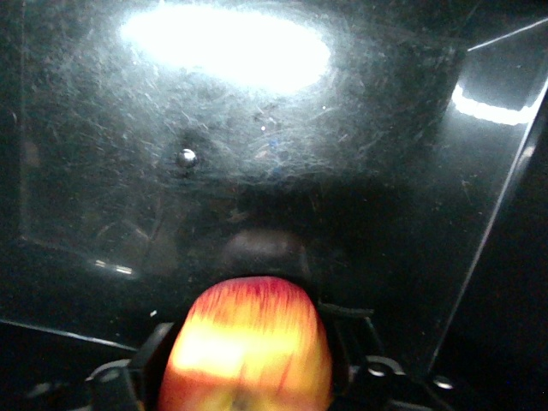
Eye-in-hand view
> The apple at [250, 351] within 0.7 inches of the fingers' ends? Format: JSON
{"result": false}
